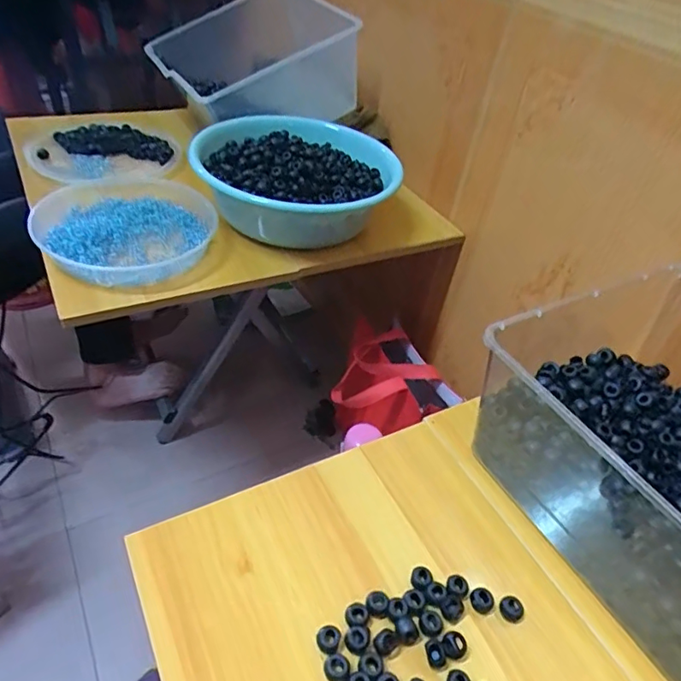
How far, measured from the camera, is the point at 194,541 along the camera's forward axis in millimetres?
425

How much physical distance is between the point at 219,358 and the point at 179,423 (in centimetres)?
18.9

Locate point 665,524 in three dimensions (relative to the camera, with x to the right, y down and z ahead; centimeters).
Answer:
(27.7, 15.7, 44.8)

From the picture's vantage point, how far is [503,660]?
0.392m

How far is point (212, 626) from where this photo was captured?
38.1 centimetres

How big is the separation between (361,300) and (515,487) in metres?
0.917

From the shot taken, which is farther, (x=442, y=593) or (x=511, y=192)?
(x=511, y=192)

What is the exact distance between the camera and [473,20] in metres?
0.721

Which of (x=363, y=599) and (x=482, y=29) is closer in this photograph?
(x=363, y=599)

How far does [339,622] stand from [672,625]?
0.760 ft

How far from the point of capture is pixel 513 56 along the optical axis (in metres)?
0.676

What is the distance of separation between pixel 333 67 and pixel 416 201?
0.259 metres

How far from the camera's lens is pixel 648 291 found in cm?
58.8

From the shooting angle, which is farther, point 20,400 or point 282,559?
point 20,400

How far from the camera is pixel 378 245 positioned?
791 millimetres

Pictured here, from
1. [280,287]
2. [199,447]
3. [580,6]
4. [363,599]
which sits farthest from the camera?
[280,287]

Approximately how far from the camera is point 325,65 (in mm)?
817

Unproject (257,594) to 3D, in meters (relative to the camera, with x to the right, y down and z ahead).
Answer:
(-0.064, 0.193, 0.401)

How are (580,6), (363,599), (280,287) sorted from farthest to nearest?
(280,287), (580,6), (363,599)

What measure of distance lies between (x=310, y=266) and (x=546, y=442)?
0.407 meters

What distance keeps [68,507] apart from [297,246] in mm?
620

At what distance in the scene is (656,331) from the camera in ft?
1.972

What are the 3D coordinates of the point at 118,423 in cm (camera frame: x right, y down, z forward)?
(-44.2, 16.4, 104.7)
